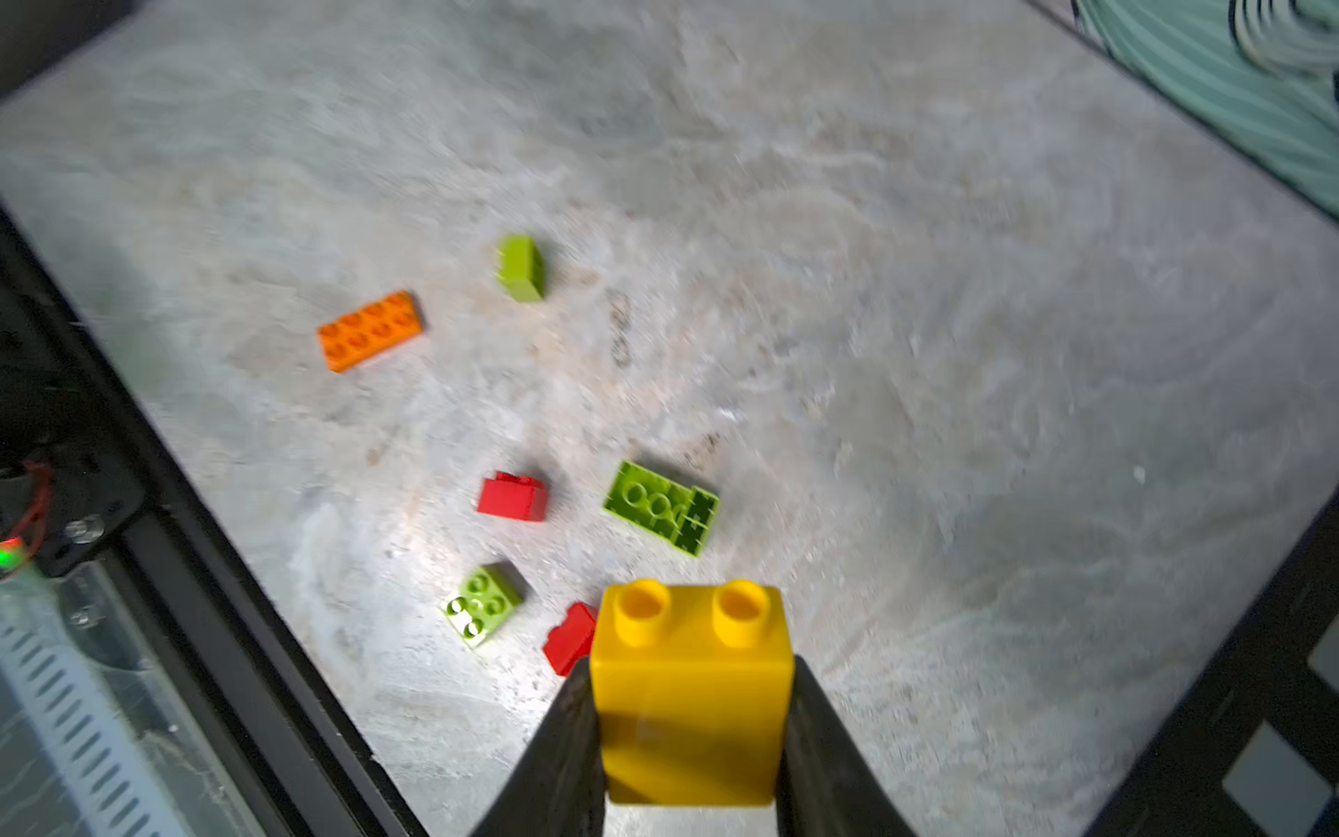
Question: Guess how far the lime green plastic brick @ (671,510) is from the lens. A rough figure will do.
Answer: 12 in

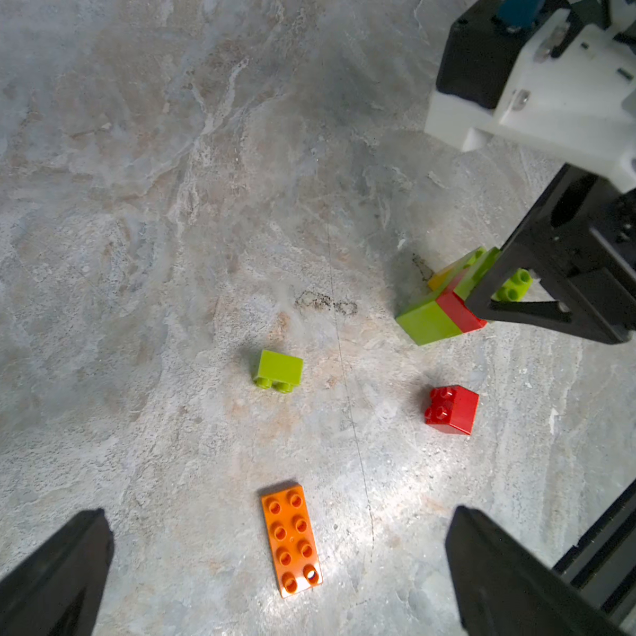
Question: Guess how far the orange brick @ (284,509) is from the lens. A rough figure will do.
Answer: 10 in

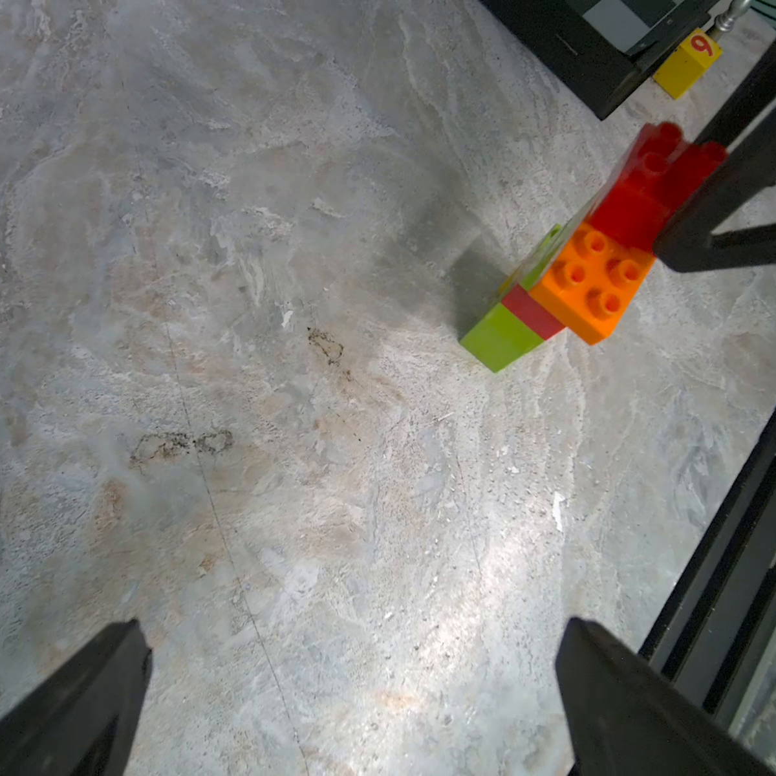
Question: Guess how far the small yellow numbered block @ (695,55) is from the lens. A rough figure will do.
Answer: 14 in

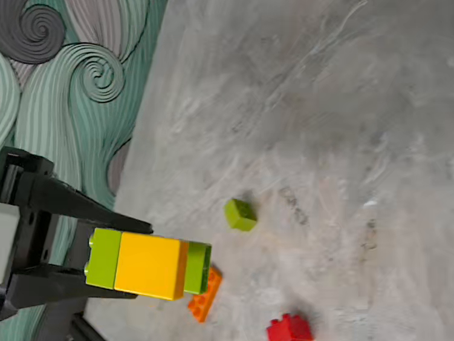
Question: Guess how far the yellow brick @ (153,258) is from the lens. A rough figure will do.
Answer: 10 in

